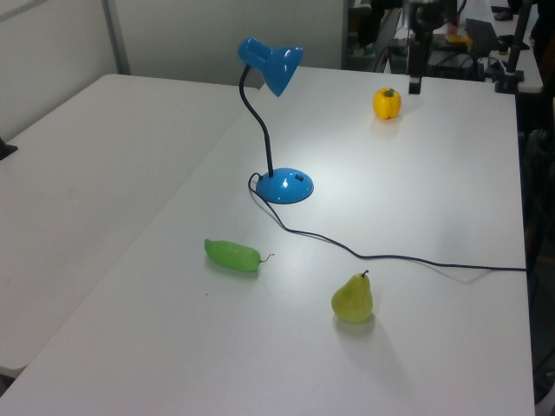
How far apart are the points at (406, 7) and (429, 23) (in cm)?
5.1
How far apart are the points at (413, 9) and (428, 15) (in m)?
0.029
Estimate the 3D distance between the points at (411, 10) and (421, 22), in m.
0.027
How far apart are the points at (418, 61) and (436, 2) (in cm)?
11.1
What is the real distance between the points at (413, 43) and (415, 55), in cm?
2.4
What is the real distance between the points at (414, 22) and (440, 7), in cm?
4.9
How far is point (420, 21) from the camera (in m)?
0.930
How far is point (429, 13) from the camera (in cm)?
92.1
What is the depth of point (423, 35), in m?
0.944
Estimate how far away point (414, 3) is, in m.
0.946
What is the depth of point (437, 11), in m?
0.924
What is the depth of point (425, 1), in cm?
91.5
